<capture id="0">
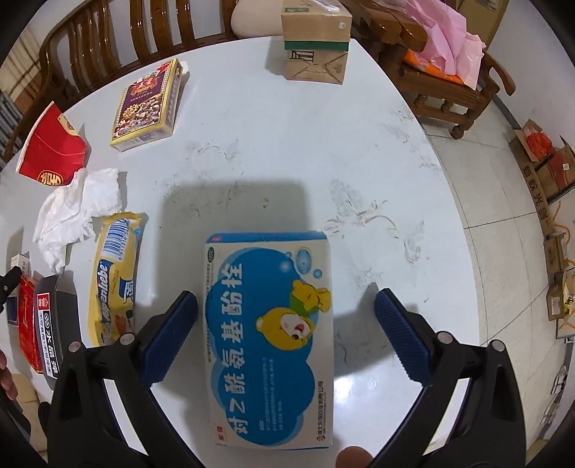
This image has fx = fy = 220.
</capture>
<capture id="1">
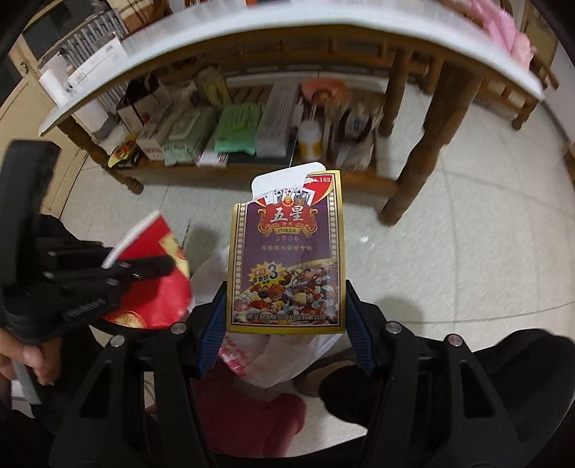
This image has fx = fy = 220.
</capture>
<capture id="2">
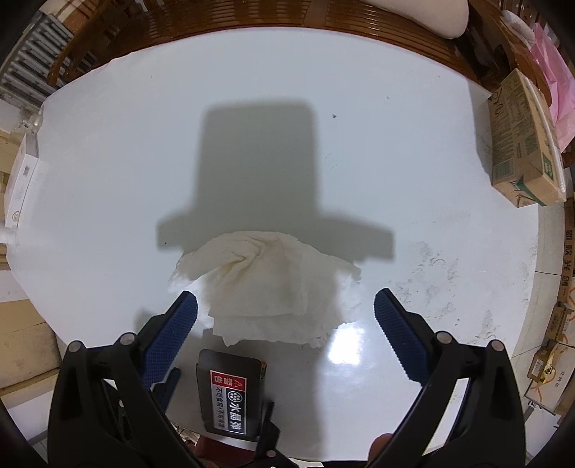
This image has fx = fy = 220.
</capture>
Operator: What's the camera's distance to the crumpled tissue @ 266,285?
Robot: The crumpled tissue @ 266,285 sits 0.132 m from the camera.
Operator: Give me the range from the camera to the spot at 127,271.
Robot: Seen from the camera, the spot at 127,271 lies at a depth of 0.167 m.
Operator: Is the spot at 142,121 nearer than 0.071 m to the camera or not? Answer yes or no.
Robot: No
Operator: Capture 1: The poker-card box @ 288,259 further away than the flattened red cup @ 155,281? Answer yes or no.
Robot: No
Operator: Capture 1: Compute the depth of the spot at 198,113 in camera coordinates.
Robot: The picture puts the spot at 198,113 at a depth of 0.485 m.
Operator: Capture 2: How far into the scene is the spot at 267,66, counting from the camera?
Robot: The z-distance from the camera to the spot at 267,66 is 0.170 m.
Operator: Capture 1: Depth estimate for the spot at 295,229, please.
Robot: The z-distance from the camera to the spot at 295,229 is 0.109 m.
